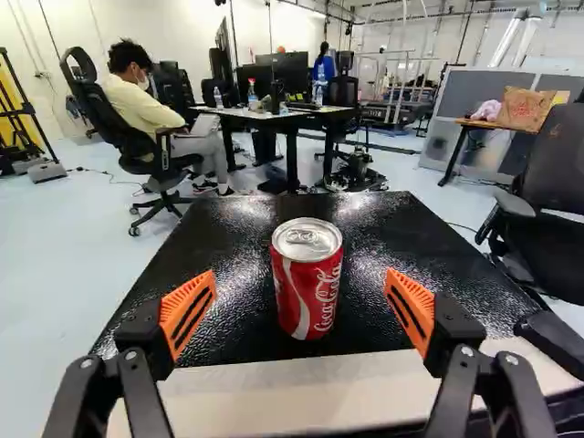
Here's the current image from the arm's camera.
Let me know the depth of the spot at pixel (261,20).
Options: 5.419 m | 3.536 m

5.419 m

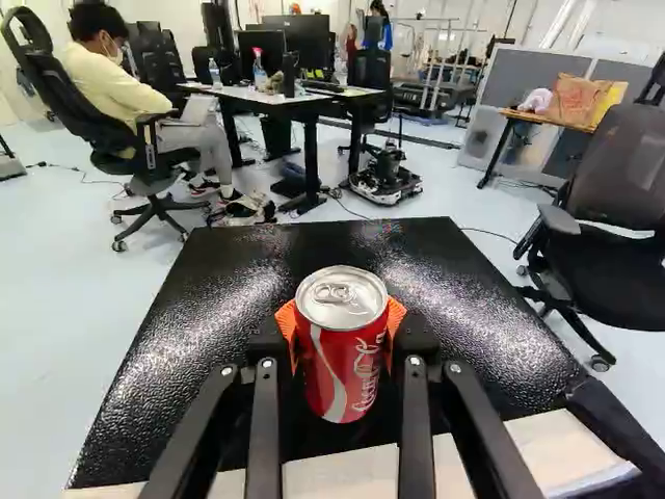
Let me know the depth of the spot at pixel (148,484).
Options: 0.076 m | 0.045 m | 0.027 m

0.076 m

